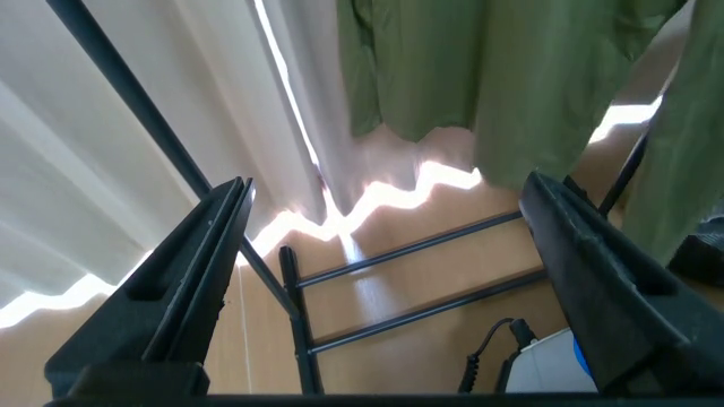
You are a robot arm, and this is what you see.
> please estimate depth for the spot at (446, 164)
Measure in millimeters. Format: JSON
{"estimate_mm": 1008}
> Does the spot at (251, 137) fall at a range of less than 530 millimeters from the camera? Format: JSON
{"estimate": false}
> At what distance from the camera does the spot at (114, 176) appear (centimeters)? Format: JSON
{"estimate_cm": 72.2}
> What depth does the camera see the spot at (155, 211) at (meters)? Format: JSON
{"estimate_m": 0.832}
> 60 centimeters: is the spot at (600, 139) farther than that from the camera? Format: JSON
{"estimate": true}
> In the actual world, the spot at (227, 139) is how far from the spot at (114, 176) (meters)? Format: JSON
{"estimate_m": 0.229}
